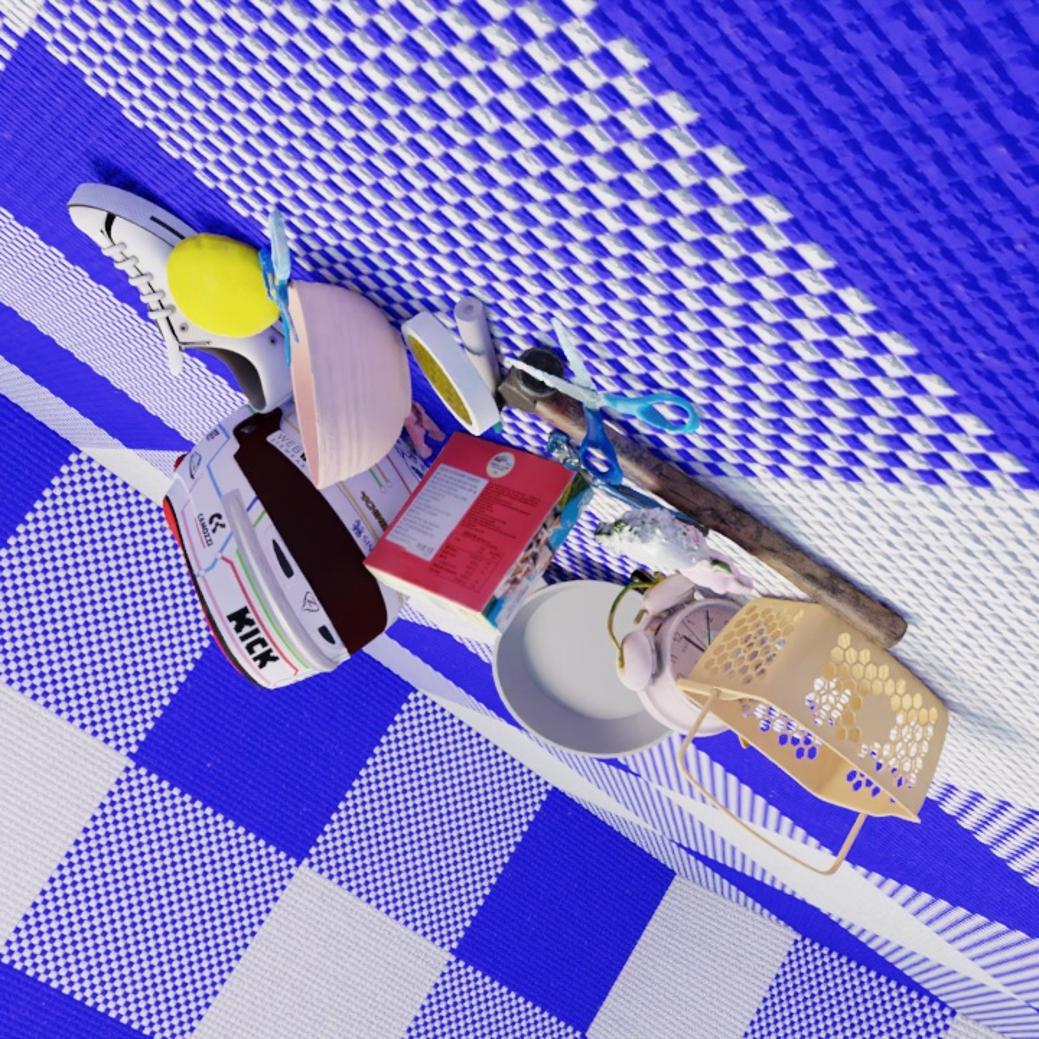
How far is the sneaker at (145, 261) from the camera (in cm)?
110.4
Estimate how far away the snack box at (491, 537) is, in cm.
107.8
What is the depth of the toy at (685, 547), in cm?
90.9
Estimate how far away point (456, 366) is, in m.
0.920
